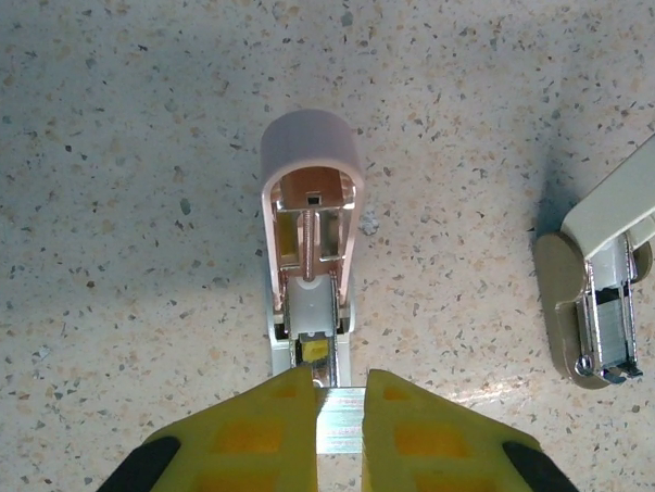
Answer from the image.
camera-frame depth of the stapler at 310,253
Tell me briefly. Roughly 117 millimeters from the viewpoint.
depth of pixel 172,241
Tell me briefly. Roughly 145 millimeters from the viewpoint.
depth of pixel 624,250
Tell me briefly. Roughly 140 millimeters from the viewpoint.
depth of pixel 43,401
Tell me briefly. Roughly 145 millimeters from the viewpoint.
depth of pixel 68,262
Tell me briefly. Roughly 142 millimeters from the viewpoint.
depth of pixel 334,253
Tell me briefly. Roughly 117 millimeters from the viewpoint.
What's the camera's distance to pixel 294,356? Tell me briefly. About 136 millimeters.
